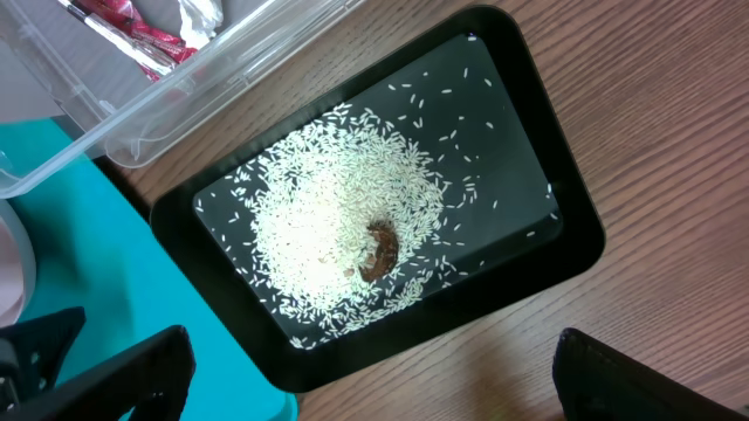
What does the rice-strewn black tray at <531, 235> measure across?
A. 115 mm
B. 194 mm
B. 194 mm
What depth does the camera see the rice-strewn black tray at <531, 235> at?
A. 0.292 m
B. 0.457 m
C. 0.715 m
A. 0.292 m
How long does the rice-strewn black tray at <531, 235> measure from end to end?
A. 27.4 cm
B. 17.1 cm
A. 27.4 cm
